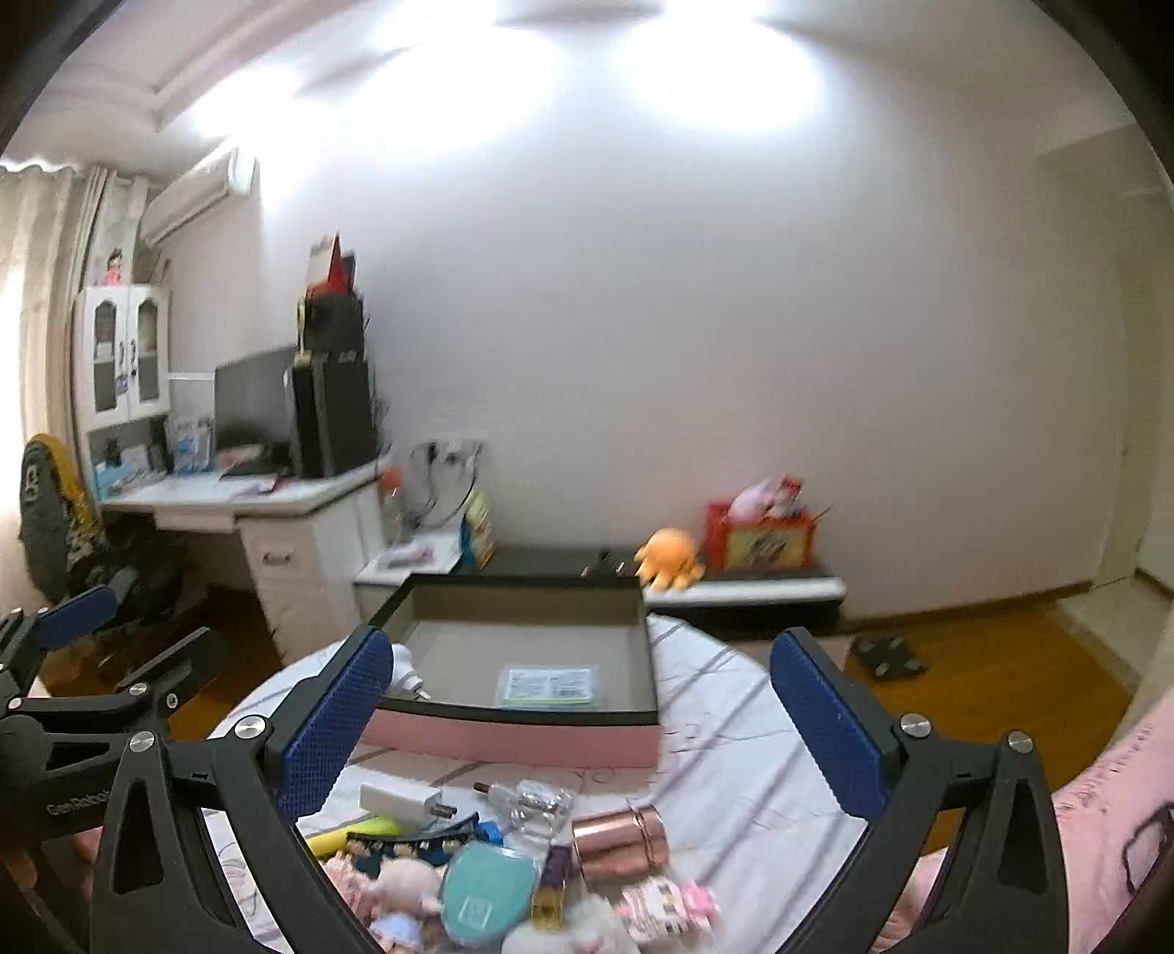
**What is the camera-relative position of the orange plush, in inches, with the axes x right, y down, z forward?**
9.6, 6.4, 48.4

**From the gripper camera's point of view, where exactly is the copper cup? Please answer with x, y, z in inches using the axes x right, y down, z forward.**
1.1, 7.6, 8.0

